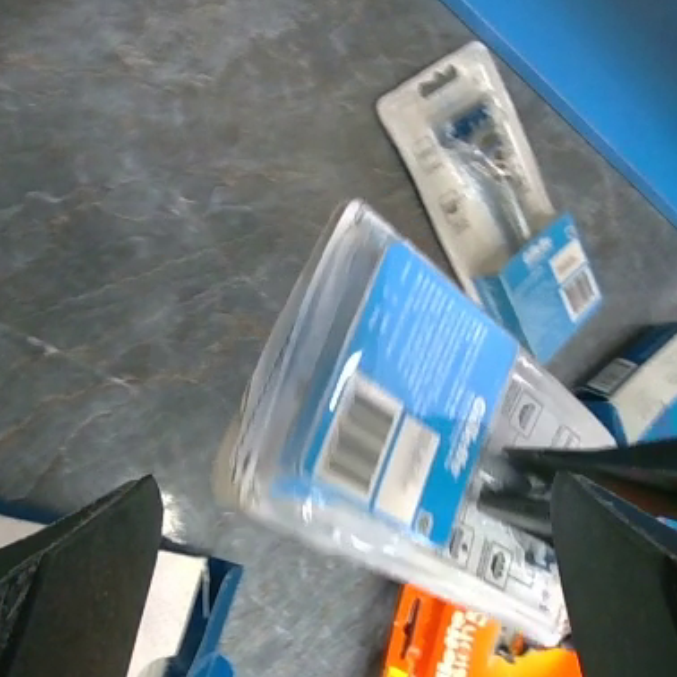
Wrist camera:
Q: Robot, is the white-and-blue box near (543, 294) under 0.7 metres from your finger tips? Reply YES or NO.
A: YES
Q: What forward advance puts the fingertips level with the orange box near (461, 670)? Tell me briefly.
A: 0.057 metres.
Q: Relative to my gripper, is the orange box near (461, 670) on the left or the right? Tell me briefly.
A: Right.
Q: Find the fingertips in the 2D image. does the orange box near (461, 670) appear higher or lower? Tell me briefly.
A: In the 2D image, the orange box near (461, 670) appears lower than the fingertips.
